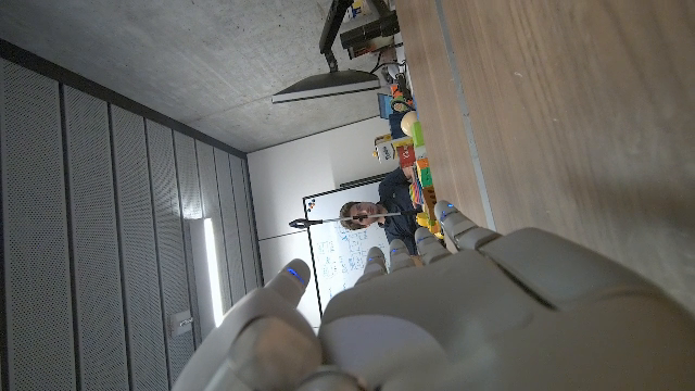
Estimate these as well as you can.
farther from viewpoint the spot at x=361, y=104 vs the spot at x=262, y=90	The spot at x=361, y=104.
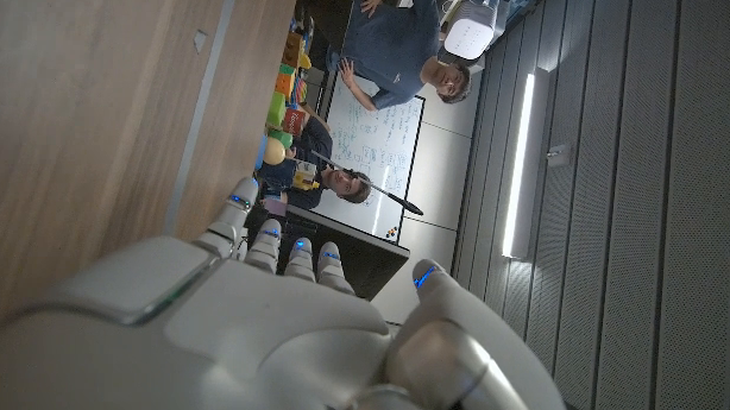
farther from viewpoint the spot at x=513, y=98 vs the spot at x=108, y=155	The spot at x=513, y=98.
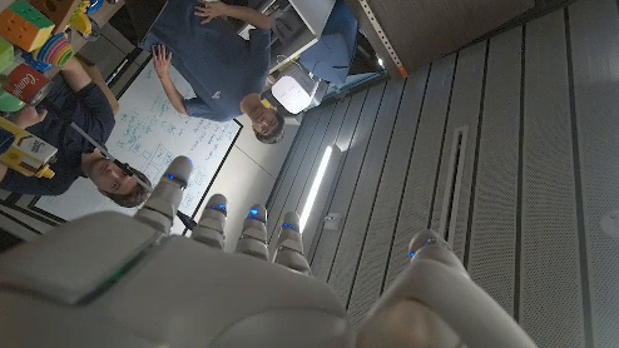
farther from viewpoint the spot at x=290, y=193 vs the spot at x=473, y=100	The spot at x=290, y=193.
